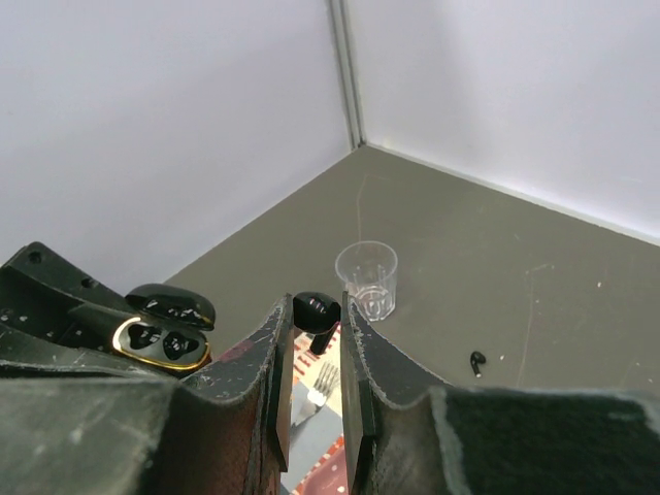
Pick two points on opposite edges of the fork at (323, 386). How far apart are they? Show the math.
Physical span ≈ 7.9 cm
Edge pixels: (304, 423), (334, 366)
Apparent span = √((334 - 304)² + (423 - 366)²) = 64 px
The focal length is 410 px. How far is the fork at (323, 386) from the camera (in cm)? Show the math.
Distance from the camera = focal length · physical span / apparent span = 410 · 7.9 / 64 = 50.6 cm
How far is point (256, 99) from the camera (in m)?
0.763
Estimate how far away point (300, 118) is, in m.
0.851
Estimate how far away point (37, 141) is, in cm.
55.6
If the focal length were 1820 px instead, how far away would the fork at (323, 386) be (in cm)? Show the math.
Distance from the camera = focal length · physical span / apparent span = 1820 · 7.9 / 64 = 224.7 cm
